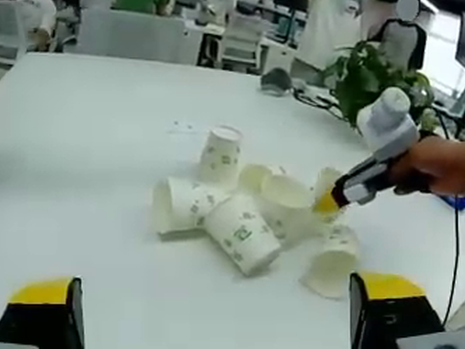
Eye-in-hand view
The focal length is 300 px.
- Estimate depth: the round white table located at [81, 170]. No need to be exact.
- 18 inches.
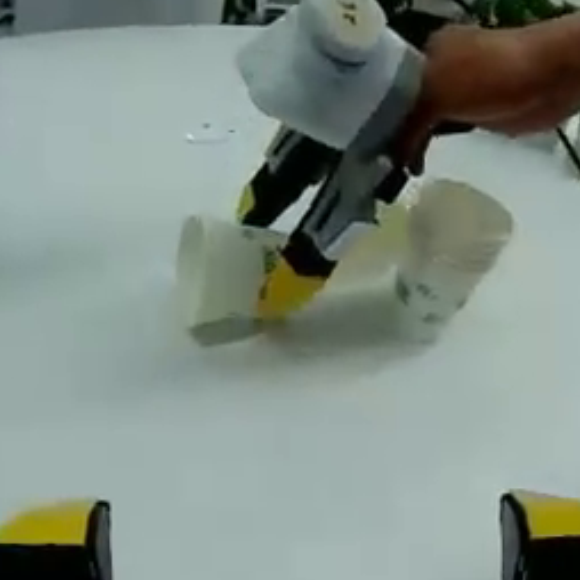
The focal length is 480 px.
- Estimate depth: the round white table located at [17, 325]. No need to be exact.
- 12 inches.
